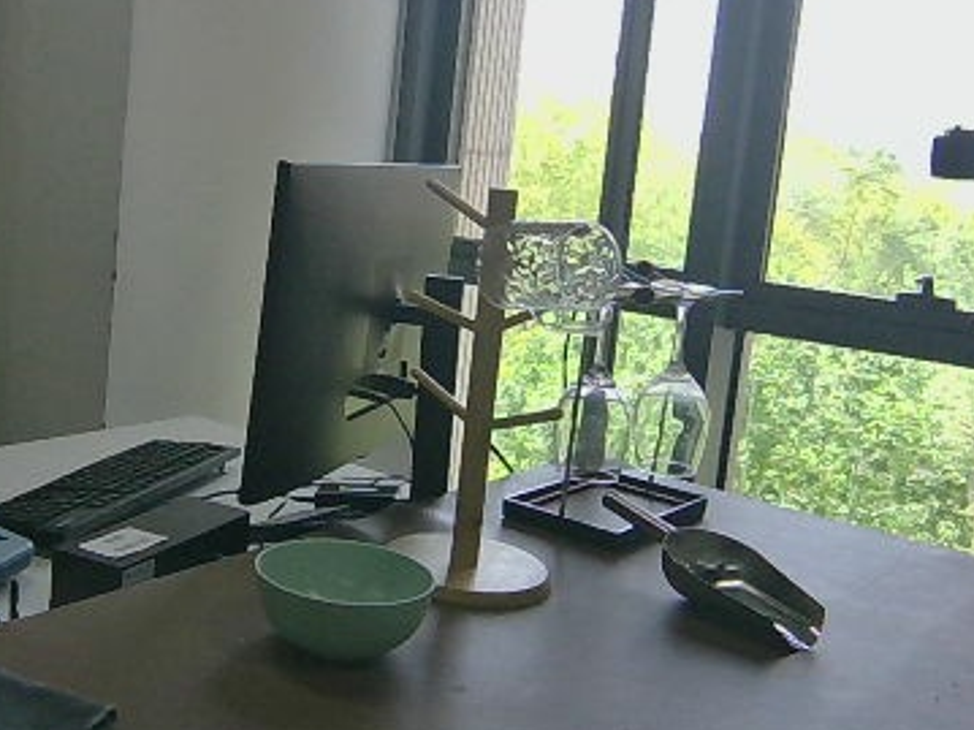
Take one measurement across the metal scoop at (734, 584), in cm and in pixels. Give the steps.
Real span: about 23.3 cm
Edges: (602, 496), (817, 639)
Span in the image = sqrt((817 - 602)^2 + (639 - 496)^2) = 258 px
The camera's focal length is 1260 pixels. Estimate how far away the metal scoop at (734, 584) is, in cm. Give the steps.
Distance = focal length * real span / span in the image = 1260 * 23.3 / 258 = 113.8 cm
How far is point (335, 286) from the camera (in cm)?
121.5
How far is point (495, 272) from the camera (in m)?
1.041
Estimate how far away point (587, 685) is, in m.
0.891
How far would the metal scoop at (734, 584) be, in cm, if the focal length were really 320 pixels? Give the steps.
Distance = focal length * real span / span in the image = 320 * 23.3 / 258 = 28.9 cm
